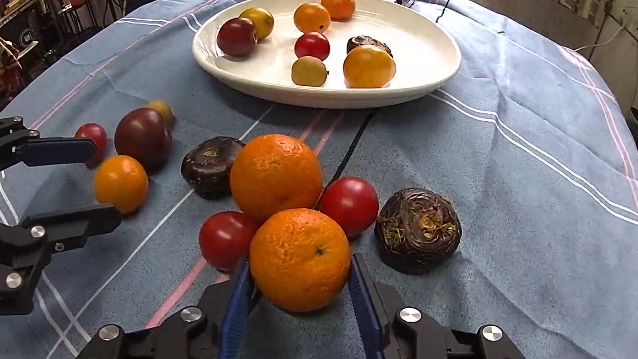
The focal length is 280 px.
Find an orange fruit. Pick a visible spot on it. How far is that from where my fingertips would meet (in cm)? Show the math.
Where the fingertips would meet: pixel (304, 267), depth: about 12.9 cm
Orange fruit: pixel (298, 253), depth: about 10.4 cm
Ahead = object depth - fingertip depth = 10.4 - 12.9 = -2.5 cm
Right of the fingertips: about -0.2 cm
Down from the fingertips: about -1.3 cm
Total distance = sqrt(ahead^2 + right^2 + down^2) = sqrt((-2.5)^2 + (-0.2)^2 + (-1.3)^2) = 2.8 cm
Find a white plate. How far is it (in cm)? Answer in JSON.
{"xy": [426, 55], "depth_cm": 24.2}
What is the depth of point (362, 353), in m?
0.109
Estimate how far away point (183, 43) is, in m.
0.293
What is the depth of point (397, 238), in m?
0.124
